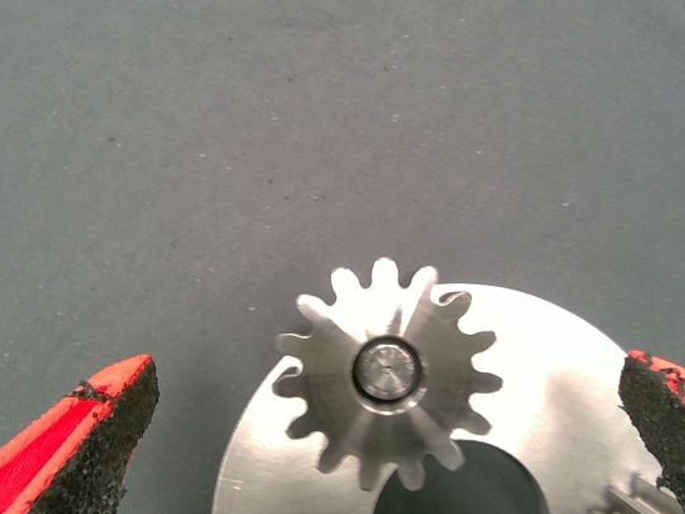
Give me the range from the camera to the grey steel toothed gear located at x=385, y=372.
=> 10cm
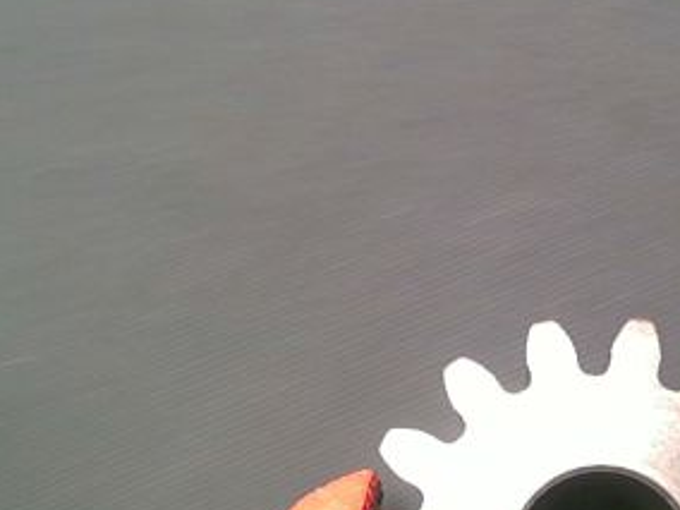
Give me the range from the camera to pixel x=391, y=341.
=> 12cm
